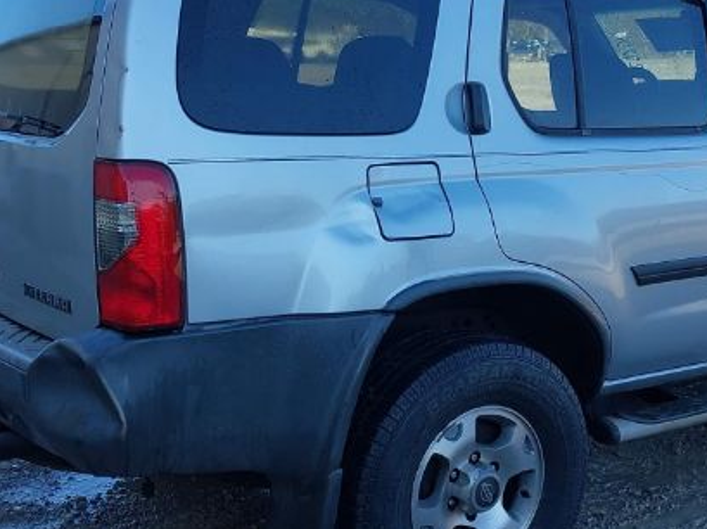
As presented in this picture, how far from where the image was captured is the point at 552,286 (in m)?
3.19

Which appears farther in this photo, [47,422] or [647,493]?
[647,493]

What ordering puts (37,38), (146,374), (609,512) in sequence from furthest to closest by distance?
(609,512)
(37,38)
(146,374)

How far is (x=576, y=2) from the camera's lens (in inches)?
136

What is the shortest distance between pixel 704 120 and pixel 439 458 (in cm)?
155

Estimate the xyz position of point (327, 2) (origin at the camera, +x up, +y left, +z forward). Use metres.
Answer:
(0.72, 0.07, 2.99)

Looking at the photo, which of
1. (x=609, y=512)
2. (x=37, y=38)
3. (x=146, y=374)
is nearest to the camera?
(x=146, y=374)

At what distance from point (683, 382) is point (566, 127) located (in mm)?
1113

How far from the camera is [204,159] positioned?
8.81ft

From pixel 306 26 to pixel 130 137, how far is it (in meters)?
0.63

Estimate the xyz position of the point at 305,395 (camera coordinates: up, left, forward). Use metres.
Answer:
(-0.34, 0.13, 2.82)

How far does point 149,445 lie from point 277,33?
1138mm

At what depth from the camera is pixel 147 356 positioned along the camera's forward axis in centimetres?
265

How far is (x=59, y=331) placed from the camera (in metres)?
2.95

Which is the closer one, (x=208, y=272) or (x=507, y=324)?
(x=208, y=272)

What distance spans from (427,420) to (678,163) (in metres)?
1.29

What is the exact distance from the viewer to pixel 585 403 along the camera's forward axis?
356 centimetres

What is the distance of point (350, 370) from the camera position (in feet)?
9.34

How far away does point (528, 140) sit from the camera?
3198mm

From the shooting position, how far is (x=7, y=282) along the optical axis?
3241mm

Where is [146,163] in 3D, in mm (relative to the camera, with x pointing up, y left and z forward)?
(245, 502, 2641)

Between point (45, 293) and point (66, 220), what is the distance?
26 centimetres
